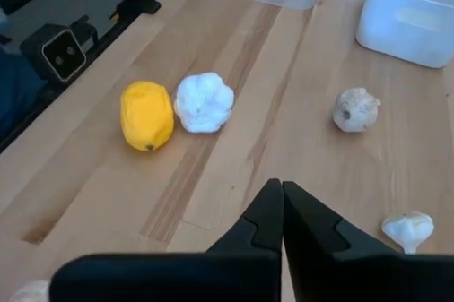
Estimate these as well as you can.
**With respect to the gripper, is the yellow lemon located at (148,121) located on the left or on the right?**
left

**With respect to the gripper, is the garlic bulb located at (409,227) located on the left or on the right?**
right

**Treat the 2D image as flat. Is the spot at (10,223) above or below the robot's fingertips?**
below

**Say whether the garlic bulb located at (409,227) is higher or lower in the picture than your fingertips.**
lower

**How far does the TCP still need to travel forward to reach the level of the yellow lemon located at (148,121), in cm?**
14.7 cm

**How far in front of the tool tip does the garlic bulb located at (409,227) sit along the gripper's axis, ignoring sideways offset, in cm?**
8.4 cm

